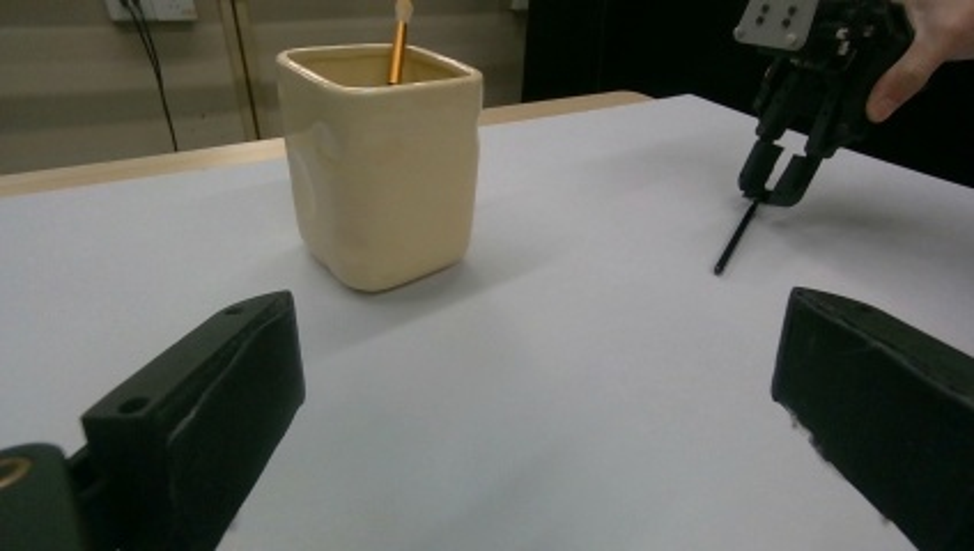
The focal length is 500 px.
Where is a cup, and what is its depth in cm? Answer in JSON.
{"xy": [380, 138], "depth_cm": 21.8}
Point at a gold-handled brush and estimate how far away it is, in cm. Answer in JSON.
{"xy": [400, 37], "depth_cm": 27.5}
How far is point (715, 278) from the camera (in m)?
0.315
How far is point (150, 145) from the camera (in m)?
1.267
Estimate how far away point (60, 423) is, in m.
0.194
